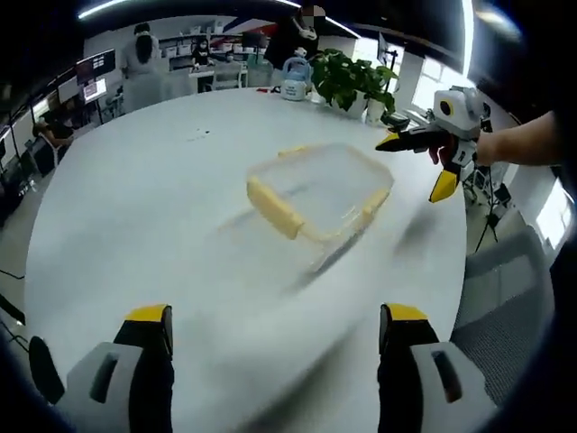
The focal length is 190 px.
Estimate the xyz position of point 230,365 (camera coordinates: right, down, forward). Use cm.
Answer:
(-4.3, 11.8, 11.5)

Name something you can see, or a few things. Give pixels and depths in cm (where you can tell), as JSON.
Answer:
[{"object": "pale blue jug", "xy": [296, 79], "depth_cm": 68.8}, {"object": "grey chair", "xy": [509, 298]}]

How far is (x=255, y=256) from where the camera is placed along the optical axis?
0.193 metres

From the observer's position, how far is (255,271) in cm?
18.2

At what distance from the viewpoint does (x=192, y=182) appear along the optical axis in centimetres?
26.2

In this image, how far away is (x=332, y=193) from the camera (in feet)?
0.934

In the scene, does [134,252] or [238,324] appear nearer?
[238,324]

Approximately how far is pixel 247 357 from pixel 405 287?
0.187 metres

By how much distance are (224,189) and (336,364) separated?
25.0 centimetres

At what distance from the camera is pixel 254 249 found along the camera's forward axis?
19.9cm

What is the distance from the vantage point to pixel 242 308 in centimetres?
15.3

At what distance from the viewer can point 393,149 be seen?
277 millimetres

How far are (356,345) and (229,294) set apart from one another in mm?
127

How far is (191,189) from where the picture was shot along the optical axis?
0.822 ft

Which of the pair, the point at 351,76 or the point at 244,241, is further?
the point at 351,76

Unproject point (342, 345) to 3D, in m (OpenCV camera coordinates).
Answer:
(0.051, 0.113, 0.137)

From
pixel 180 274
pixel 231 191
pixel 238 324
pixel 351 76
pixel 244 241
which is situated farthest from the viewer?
pixel 351 76

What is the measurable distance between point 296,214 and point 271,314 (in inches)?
3.54
